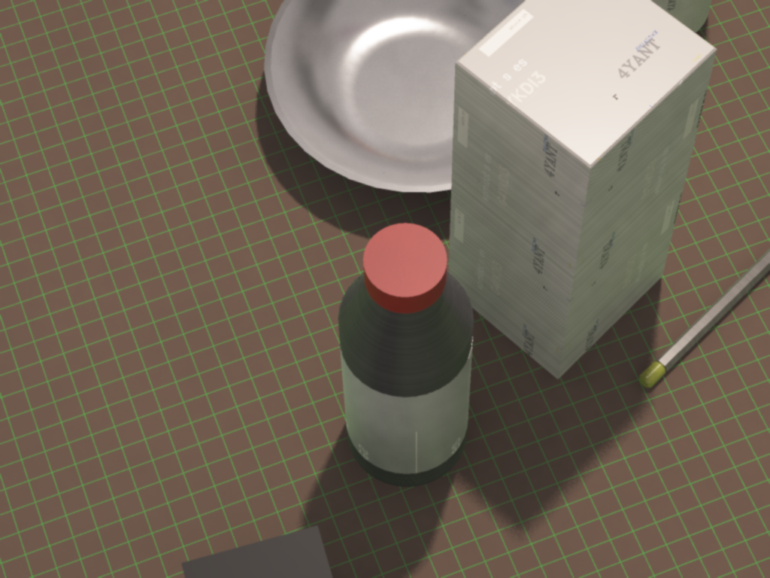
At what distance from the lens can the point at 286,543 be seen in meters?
0.75

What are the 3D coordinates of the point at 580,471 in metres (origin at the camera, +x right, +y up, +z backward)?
(0.083, -0.077, -0.817)

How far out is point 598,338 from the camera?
2.768 feet

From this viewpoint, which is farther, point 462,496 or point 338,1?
point 338,1

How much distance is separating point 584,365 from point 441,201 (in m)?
0.10

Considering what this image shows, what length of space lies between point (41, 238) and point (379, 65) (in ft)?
0.58

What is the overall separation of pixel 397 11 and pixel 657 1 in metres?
0.12

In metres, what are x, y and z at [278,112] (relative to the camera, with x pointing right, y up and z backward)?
(-0.048, 0.079, -0.866)

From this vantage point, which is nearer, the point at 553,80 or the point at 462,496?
the point at 553,80

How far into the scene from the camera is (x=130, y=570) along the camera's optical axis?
0.80 metres

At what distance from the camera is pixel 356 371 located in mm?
732

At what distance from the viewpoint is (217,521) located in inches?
31.83

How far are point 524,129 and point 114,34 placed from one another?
29.8 centimetres

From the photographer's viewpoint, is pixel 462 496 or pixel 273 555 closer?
pixel 273 555

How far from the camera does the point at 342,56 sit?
2.985 feet

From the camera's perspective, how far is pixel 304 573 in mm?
740

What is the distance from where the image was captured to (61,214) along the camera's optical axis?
87.8cm

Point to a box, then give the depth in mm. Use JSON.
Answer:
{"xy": [571, 165], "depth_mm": 688}
